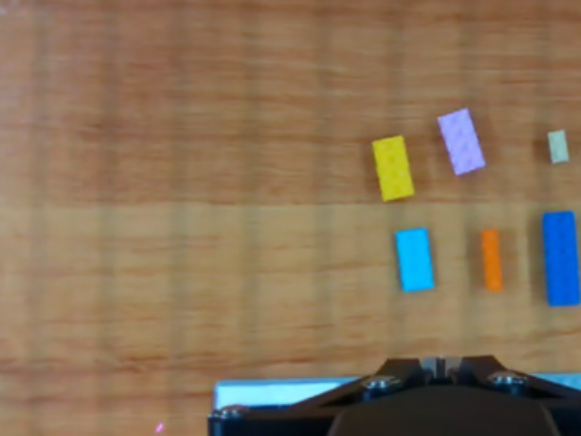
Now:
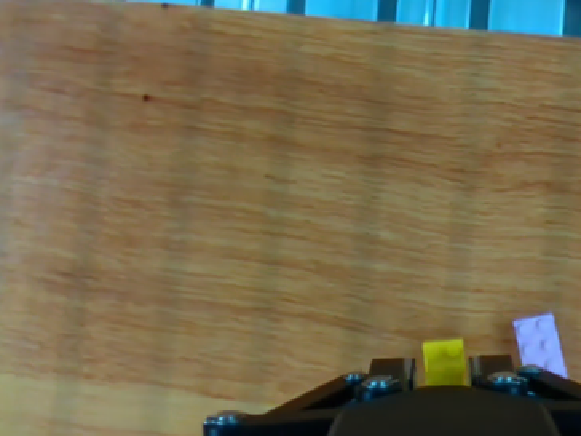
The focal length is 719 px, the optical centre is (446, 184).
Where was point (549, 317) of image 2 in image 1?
[464, 111]
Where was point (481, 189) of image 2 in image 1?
[407, 24]
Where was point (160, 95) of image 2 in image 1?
out of view
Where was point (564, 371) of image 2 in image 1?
[479, 148]
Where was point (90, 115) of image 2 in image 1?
[101, 2]
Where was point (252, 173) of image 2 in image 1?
[231, 32]
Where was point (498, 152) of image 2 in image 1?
out of view
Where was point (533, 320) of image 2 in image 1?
[452, 115]
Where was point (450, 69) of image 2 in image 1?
out of view
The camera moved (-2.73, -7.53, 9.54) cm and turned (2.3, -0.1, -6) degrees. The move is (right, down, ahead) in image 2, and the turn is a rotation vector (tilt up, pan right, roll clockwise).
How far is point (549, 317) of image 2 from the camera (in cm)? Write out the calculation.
Same point in image 1: (464, 111)
Lens distortion: small
With the camera's turn undone = (464, 111) rotated by (-2.3, 0.1, 6) degrees = (471, 142)
Parallax in y = 142 − 317 = -175 px
Pixels from centre = 142 − 184 = -42 px
Depth = (focal length × move down − pixels from centre × move ahead) ÷ parallax = (719 × (-7.53) − (-42) × 9.54) ÷ (-175) = (-5414.07 − (-400.68)) ÷ (-175) = -5013.39 ÷ (-175) = 28.6 cm
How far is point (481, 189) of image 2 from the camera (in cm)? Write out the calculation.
Same point in image 1: (407, 24)
Lens distortion: small
With the camera's turn undone = (407, 24) rotated by (-2.3, 0.1, 6) degrees = (424, 51)
Parallax in y = 51 − 189 = -138 px
Pixels from centre = 51 − 184 = -133 px
Depth = (focal length × move down − pixels from centre × move ahead) ÷ parallax = (719 × (-7.53) − (-133) × 9.54) ÷ (-138) = (-5414.07 − (-1268.82)) ÷ (-138) = -4145.25 ÷ (-138) = 30.0 cm
